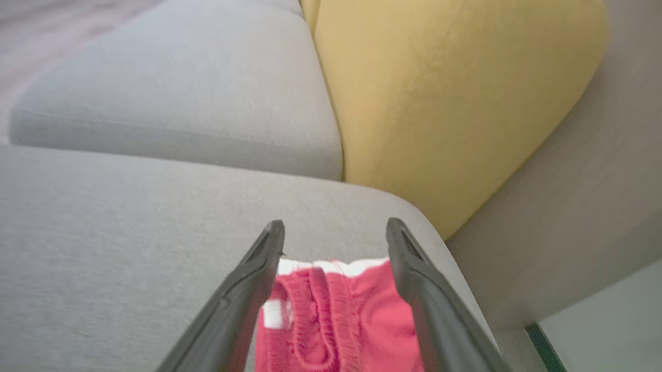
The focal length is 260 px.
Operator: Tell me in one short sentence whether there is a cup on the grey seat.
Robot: No, there is no cup on the grey seat.
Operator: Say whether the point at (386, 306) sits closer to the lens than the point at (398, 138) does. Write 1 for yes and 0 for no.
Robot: 1
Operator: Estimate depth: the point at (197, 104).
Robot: 42.6 centimeters, roughly.
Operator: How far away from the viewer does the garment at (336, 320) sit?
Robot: 16.6 centimeters, roughly.
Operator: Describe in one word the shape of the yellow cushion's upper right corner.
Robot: rounded
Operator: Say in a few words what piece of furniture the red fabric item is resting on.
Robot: on a grey sofa
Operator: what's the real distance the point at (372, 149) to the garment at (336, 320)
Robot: 34.6 centimeters
